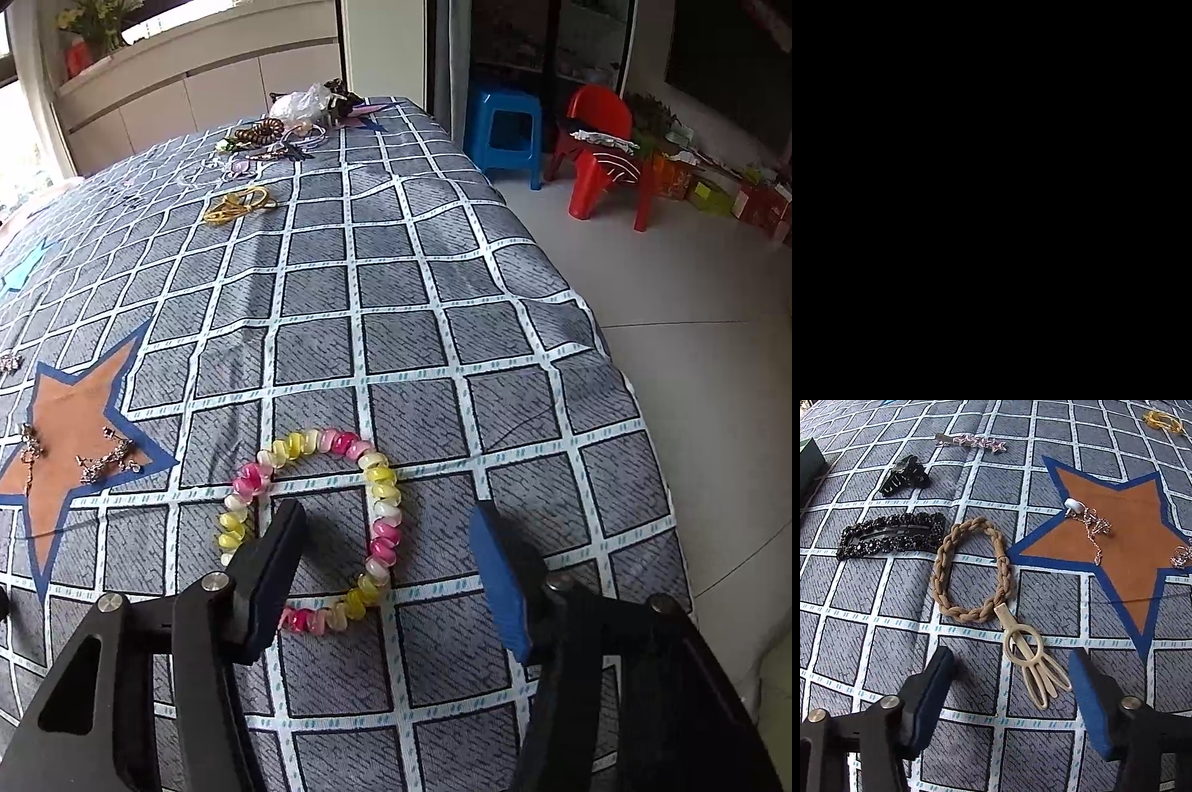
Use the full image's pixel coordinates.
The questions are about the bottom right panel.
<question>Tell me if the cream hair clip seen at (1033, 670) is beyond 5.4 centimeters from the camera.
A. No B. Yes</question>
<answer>B. Yes</answer>
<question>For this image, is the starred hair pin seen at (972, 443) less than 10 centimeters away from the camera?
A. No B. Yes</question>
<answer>A. No</answer>
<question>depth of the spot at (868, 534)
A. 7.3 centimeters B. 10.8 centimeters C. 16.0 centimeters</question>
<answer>C. 16.0 centimeters</answer>
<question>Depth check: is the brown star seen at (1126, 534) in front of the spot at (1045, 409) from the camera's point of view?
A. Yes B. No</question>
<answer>A. Yes</answer>
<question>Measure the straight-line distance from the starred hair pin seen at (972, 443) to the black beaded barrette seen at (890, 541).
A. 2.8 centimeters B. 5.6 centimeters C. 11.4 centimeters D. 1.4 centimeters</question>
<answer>C. 11.4 centimeters</answer>
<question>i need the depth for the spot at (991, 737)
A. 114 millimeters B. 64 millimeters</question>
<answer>A. 114 millimeters</answer>
